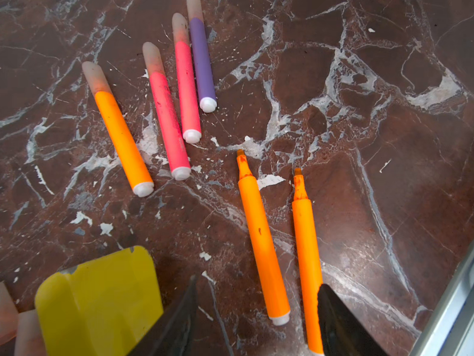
[request] Reading the image from right to left, which do you come to first, the translucent pinkish pen cap near (92, 71) or the purple pen near (205, 86)?
[reply] the purple pen
[request] To widen the gap between the translucent pinkish pen cap near (92, 71) and the orange pen near (261, 239) by nudging only the orange pen near (261, 239), which side of the orange pen near (261, 239) do you touch, right or left, in the camera's view?
[reply] left
[request] Using top-left origin pixel coordinates, which of the orange pen near (261, 239) or the translucent pinkish pen cap near (92, 71) has the minimum vertical coordinate?
[reply] the translucent pinkish pen cap
